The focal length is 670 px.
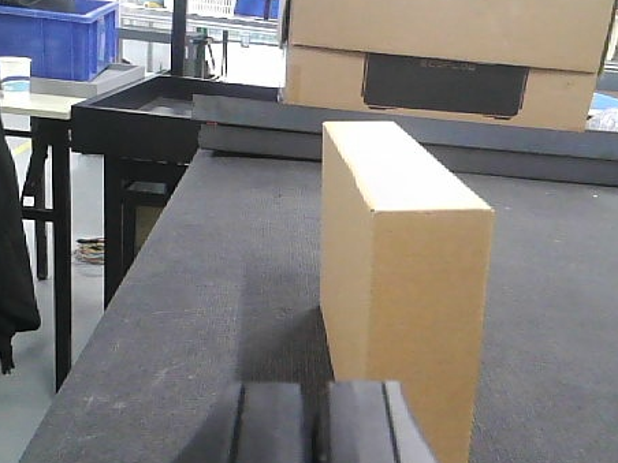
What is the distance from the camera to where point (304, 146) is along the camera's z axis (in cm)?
102.6

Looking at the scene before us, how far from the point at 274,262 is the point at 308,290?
0.216 feet

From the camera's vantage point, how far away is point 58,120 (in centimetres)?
155.4

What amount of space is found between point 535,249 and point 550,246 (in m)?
0.023

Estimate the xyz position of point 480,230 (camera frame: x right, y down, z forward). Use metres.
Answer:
(0.076, -0.001, 0.299)

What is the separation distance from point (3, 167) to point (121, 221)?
22.09 inches

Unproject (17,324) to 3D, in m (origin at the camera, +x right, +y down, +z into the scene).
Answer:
(-0.473, 0.151, 1.091)

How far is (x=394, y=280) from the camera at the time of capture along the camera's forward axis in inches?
11.85

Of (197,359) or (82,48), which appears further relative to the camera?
(82,48)

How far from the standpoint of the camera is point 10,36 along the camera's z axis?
1.629m

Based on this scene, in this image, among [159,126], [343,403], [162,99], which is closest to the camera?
[343,403]

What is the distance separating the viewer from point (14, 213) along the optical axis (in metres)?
1.083

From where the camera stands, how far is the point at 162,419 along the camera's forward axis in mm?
393

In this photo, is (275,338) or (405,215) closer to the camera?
(405,215)

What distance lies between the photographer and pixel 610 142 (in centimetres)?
103.6

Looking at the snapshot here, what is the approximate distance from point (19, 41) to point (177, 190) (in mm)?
1028

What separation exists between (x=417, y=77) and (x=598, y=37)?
27.5 cm

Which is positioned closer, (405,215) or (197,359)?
(405,215)

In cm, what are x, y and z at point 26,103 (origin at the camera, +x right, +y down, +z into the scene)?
(-63.4, -28.9, 151.4)

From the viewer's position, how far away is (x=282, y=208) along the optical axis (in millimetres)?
797

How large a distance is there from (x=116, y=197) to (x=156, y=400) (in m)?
1.241

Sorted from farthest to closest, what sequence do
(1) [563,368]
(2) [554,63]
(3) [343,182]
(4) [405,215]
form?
(2) [554,63], (1) [563,368], (3) [343,182], (4) [405,215]

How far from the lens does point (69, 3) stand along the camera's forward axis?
5.868 feet
